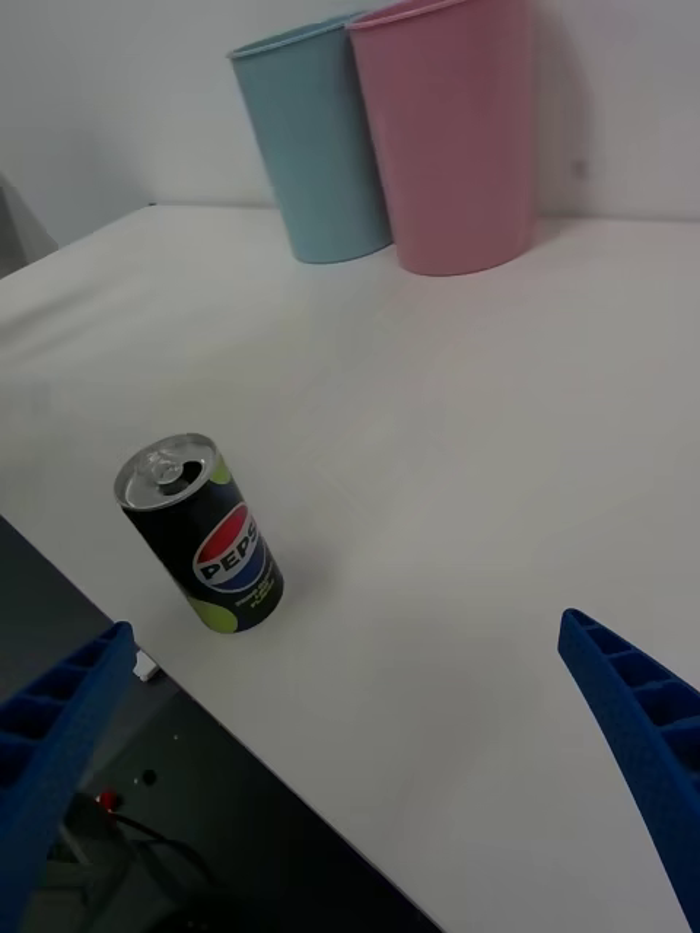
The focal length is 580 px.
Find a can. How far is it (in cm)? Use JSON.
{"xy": [201, 531], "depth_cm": 26.4}
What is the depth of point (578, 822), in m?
0.211
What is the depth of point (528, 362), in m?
0.439
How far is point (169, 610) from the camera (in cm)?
33.8
